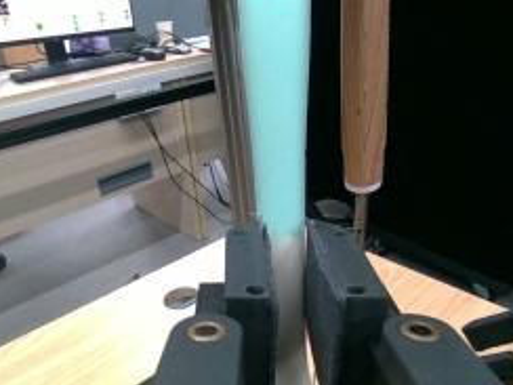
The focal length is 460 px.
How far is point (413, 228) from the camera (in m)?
1.43
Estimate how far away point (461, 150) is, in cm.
119.7
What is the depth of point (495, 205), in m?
1.18
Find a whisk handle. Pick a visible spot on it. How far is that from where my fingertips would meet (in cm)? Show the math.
Where the fingertips would meet: pixel (277, 263), depth: about 11.4 cm
Whisk handle: pixel (364, 89), depth: about 17.5 cm
Ahead = object depth - fingertip depth = 17.5 - 11.4 = 6.1 cm
Right of the fingertips: about 3.9 cm
Down from the fingertips: about -6.3 cm
Total distance = sqrt(ahead^2 + right^2 + down^2) = sqrt(6.1^2 + 3.9^2 + (-6.3)^2) = 9.6 cm
